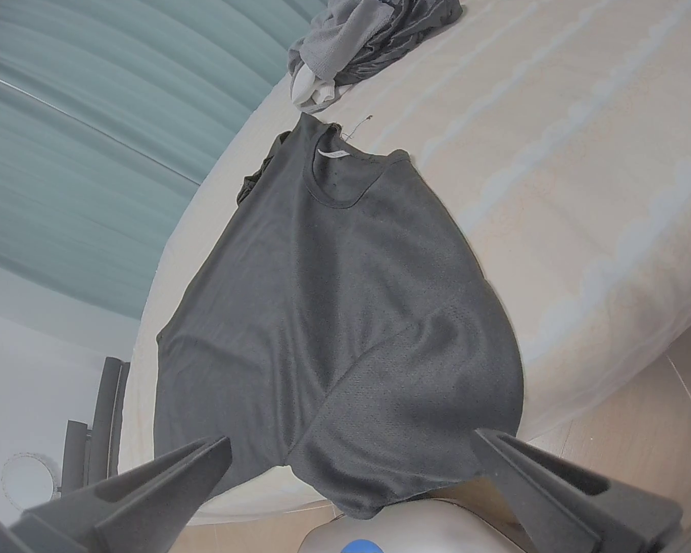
the spot at (541,335)-the spot at (303,242) closer to camera: spot at (541,335)
the spot at (248,322) to the spot at (543,176) dist (cm): 28.0
the spot at (462,439) z distance from camera (cm): 11.4
